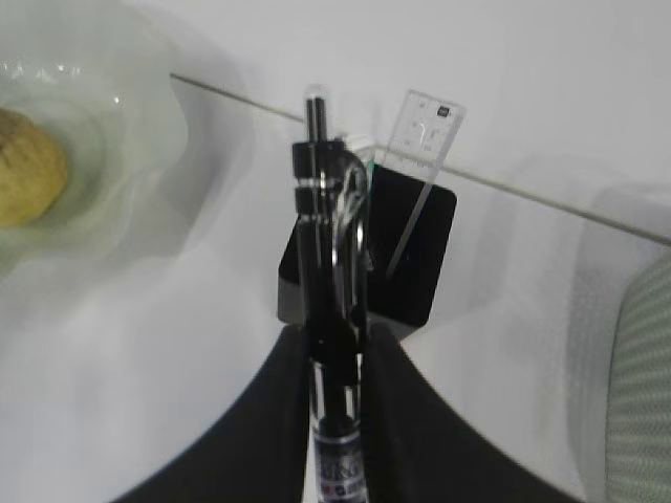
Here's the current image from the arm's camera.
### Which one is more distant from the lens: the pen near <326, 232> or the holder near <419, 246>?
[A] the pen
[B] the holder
B

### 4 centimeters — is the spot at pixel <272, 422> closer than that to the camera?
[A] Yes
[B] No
B

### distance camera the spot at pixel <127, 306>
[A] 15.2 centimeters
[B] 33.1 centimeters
B

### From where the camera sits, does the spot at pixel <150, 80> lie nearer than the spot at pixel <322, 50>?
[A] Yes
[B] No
A

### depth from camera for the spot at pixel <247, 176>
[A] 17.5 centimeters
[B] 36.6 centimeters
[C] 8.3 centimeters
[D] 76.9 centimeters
B

